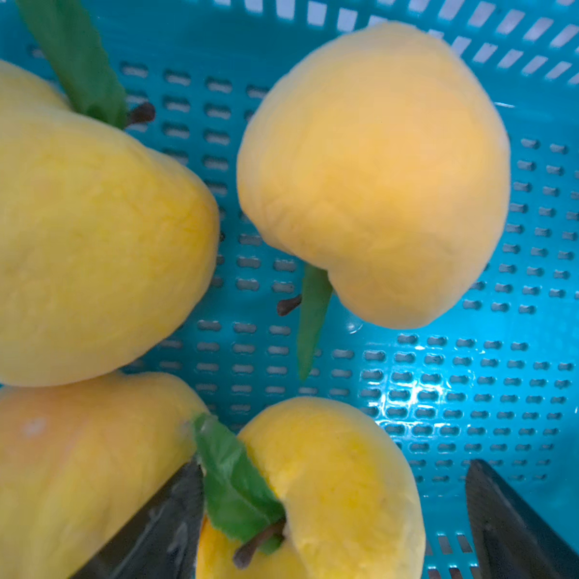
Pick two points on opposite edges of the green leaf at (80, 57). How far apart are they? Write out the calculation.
True span ≈ 1.2 cm
Edge pixels: (55, 72), (101, 46)
Span in pixels = √((101 - 55)² + (72 - 46)²) = 53 px
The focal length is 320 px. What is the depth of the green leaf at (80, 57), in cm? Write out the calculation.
Distance from the camera = focal length · true span / span in pixels = 320 · 1.2 / 53 = 7.2 cm
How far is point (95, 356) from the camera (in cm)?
8.0
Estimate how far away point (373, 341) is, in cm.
14.9
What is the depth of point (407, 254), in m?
0.077
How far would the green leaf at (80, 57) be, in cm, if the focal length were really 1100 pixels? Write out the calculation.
Distance from the camera = focal length · true span / span in pixels = 1100 · 1.2 / 53 = 24.9 cm
